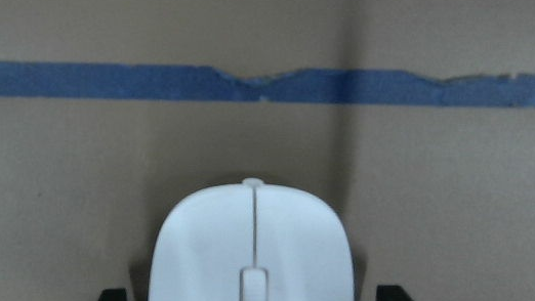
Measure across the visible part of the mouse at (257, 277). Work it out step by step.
Real size ≈ 5.5 cm
Endpoints: (150, 277), (353, 277)
Apparent size = 353 - 150 = 203 px
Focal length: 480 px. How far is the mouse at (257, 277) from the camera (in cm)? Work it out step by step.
Depth = focal length · real size / apparent size = 480 · 5.5 / 203 = 13.0 cm
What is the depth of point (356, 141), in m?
0.138
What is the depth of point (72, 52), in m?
0.130
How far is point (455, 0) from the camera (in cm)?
12.7
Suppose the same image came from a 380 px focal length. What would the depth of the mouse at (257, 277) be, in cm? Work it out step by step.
Depth = focal length · real size / apparent size = 380 · 5.5 / 203 = 10.3 cm
